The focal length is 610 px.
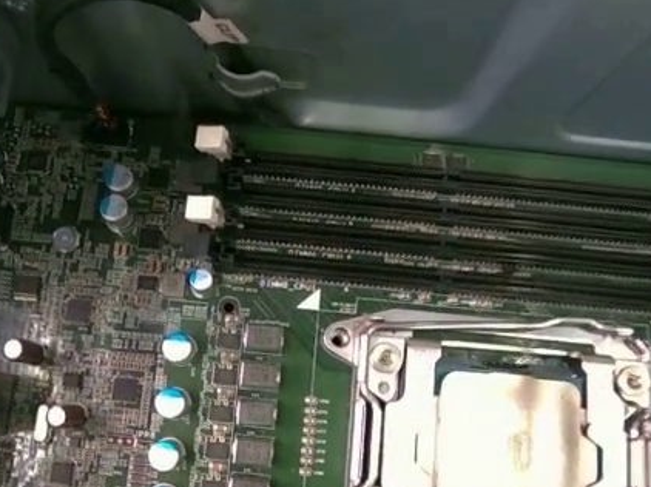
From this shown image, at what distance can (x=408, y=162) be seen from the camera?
0.621 feet

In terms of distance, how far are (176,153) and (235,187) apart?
0.088 ft

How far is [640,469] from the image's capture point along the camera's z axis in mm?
168

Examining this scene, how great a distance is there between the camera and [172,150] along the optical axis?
184 millimetres

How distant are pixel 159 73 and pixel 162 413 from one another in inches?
3.60

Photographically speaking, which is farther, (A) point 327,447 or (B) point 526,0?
(A) point 327,447

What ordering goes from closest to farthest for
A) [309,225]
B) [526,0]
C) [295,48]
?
[526,0], [295,48], [309,225]

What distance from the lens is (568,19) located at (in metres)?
0.139

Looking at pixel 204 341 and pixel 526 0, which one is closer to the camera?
pixel 526 0

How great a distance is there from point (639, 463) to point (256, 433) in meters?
0.104

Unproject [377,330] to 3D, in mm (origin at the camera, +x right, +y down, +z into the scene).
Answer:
(14, 25, 174)

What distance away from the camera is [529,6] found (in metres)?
0.138

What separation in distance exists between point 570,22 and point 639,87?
35 millimetres

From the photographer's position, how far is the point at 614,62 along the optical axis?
15.3cm

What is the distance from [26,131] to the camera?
18.1cm

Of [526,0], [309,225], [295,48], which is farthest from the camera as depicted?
[309,225]

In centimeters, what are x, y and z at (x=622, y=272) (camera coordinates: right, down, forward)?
(8.6, 0.9, 18.6)

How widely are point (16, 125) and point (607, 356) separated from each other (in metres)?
0.185

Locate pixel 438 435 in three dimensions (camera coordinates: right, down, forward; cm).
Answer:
(3.0, 5.1, 16.3)

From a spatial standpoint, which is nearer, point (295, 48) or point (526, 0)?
point (526, 0)

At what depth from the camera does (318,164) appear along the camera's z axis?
0.609ft

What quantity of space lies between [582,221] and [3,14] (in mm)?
164

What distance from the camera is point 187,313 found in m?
0.172
